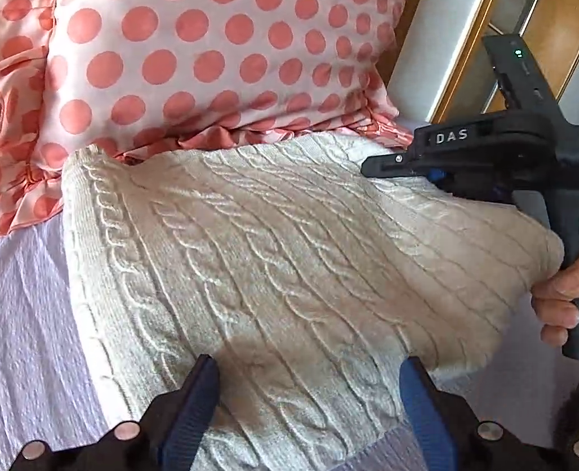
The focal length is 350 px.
[request] How far back from the lens is the point at (246, 368)?
[reply] 12 centimeters
[request] The polka-dot pillow near (212, 24) — depth? If it isn't there, say "not visible".
[reply] 25 centimeters
[request] Which object lies further away from the lens, the point at (326, 181) or the point at (417, 394)?
[reply] the point at (326, 181)
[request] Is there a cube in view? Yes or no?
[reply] no
